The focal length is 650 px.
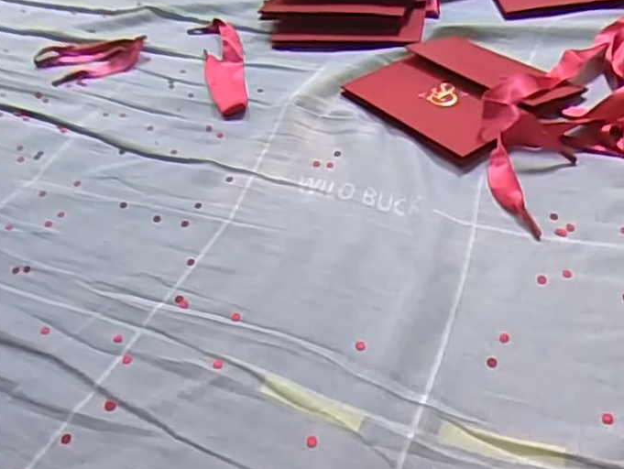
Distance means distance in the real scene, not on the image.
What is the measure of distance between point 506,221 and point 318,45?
0.962 ft

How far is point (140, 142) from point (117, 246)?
0.410ft

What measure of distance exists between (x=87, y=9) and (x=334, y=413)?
0.619 metres

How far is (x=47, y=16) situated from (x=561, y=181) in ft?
1.986

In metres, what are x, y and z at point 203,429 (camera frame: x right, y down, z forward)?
(-0.055, 0.099, 0.329)

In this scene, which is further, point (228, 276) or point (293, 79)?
point (293, 79)

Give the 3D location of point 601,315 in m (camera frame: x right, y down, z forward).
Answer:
(0.160, 0.045, 0.360)

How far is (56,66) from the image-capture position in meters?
0.646

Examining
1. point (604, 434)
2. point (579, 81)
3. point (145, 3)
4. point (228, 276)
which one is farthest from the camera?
point (145, 3)

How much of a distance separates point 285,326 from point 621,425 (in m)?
0.177

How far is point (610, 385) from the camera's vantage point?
32.7cm

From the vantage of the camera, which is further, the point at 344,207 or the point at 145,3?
the point at 145,3

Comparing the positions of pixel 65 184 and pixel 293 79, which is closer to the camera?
pixel 65 184

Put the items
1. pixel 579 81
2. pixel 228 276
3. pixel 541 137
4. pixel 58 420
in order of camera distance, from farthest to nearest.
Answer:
pixel 579 81 > pixel 541 137 > pixel 228 276 > pixel 58 420

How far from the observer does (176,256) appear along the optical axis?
42.3 centimetres

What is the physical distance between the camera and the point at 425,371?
34.0 centimetres

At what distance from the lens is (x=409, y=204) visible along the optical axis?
43.7 cm

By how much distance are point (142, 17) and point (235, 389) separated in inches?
20.09

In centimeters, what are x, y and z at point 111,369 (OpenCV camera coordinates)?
(-11.2, 7.5, 36.3)

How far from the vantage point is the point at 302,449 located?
317 mm

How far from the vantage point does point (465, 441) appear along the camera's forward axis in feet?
1.019

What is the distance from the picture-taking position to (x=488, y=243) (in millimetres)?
407

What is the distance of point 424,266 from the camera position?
393mm
